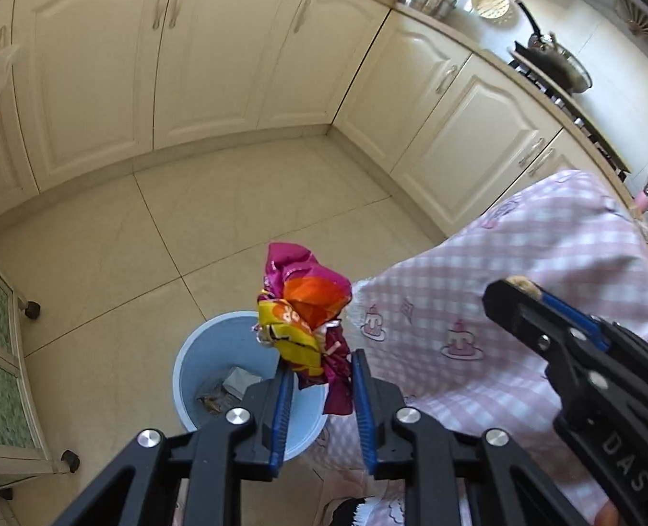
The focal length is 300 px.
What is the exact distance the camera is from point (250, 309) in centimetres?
75.3

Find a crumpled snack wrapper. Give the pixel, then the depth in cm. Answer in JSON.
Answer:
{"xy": [306, 315], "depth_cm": 10.7}

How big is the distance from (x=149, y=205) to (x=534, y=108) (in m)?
1.285

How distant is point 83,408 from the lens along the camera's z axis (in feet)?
1.438

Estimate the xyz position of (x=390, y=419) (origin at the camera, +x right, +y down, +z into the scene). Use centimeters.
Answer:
(2.0, 4.5, 7.6)

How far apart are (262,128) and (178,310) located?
81.2 centimetres

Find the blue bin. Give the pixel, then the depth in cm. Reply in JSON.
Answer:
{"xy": [203, 349], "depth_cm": 44.6}

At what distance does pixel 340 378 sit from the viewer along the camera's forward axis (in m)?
0.111

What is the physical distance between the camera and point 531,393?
17.3 centimetres

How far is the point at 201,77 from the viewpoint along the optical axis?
0.737m

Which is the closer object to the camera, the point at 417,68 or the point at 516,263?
the point at 516,263

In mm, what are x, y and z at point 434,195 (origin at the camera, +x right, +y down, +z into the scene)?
(447, -280, 1126)

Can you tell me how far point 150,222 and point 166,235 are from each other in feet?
0.252

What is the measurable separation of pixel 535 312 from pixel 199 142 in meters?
1.126

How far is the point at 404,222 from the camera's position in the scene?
1.226 m

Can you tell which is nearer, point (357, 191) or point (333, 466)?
point (333, 466)

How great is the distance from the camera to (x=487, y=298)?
0.114 m

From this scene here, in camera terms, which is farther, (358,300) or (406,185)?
(406,185)

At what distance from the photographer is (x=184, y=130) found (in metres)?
0.871
